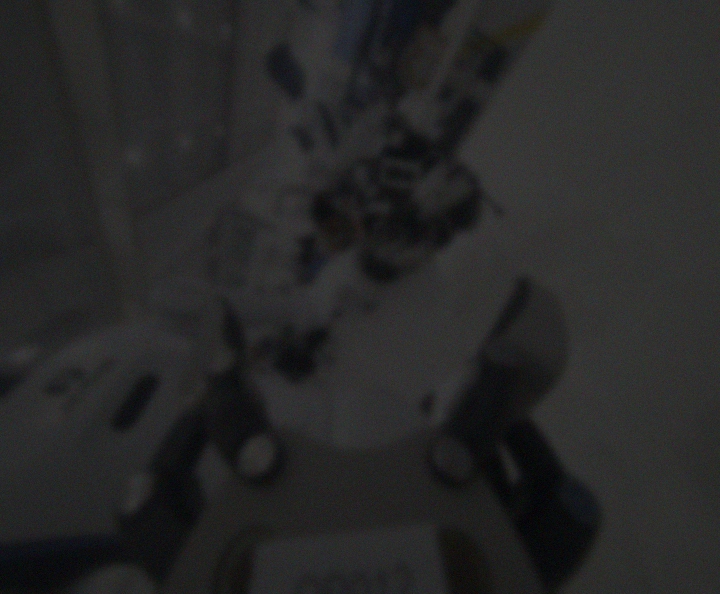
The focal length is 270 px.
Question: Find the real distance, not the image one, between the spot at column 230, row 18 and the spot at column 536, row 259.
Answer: around 6.30 meters

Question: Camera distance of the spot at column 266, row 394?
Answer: around 0.43 meters

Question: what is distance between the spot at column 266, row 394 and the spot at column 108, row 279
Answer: around 5.06 meters

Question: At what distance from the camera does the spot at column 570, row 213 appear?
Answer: around 0.25 meters

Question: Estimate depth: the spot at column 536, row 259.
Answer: around 0.27 meters

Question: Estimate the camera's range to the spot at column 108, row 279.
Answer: around 3.80 meters

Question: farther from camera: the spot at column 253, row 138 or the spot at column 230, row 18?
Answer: the spot at column 253, row 138

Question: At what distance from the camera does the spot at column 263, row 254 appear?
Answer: around 5.50 meters

